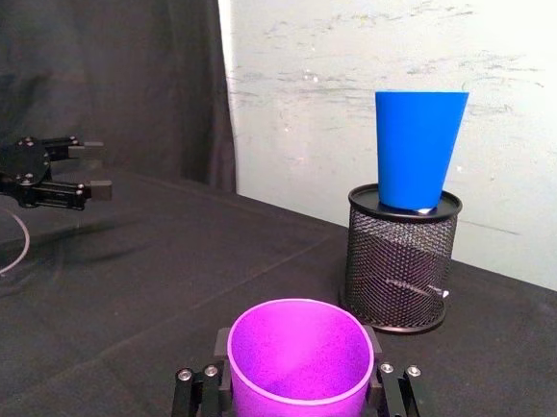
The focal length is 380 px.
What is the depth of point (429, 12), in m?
0.617
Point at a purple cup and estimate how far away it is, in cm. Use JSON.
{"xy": [299, 353], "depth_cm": 16.8}
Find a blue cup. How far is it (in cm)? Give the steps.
Pixel: (418, 122)
Edges: (421, 91), (421, 208)
Span in the image = 208 - 91 = 117 px
True span: about 8.3 cm
Depth = focal length * true span / span in the image = 380 * 8.3 / 117 = 27.0 cm
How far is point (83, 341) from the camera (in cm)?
28.8
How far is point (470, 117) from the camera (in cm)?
61.3
